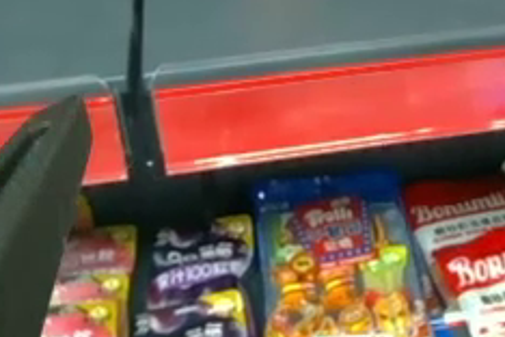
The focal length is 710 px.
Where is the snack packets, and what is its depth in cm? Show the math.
Pixel: (337, 286)
Edge pixels: (264, 281), (422, 272)
Span in the image = √((422 − 264)² + (281 − 272)²) = 158 px
Real span ≈ 15.4 cm
Depth = focal length × real span ÷ span in the image = 710 × 15.4 ÷ 158 = 69.2 cm
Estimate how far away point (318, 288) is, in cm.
67.9
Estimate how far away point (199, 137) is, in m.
0.32
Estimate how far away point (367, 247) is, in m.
0.71
